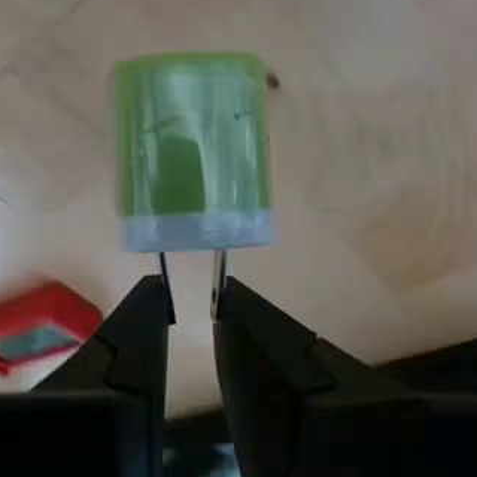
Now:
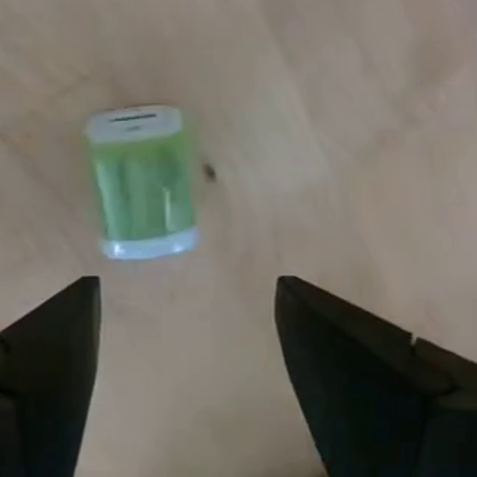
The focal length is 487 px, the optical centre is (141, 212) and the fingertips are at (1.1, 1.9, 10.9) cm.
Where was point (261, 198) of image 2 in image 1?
[340, 105]
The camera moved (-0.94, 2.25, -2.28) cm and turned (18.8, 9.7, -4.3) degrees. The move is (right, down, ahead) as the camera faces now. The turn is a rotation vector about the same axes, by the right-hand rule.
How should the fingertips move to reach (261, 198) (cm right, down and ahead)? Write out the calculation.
In image 1: (340, 105)
Lens distortion: small
Corrected for the turn = (340, 105) rotated by (-18.8, -9.7, 4.3) degrees = (248, 279)
Disparity in y = 279 - 198 = 81 px
Pixels from centre = 279 - 212 = 67 px
Depth = (focal length × move down - pixels from centre × move ahead) / disparity = (487 × 2.25 - 67 × (-2.28)) / 81 = (1095.75 - (-152.76)) / 81 = 1248.51 / 81 = 15.4 cm
Right of the camera = (x - centre x) × depth / focal length = (261 - 141) × 15.4 / 487 = 3.8 cm
Down from the camera = (y - centre y) × depth / focal length = (198 - 212) × 15.4 / 487 = -0.4 cm
Offset = (right, down, depth) - fingertips = (3.8, -0.4, 15.4) - (1.1, 1.9, 10.9) = (2.7, -2.3, 4.5) cm
Would closing now pinch that exact spot? no
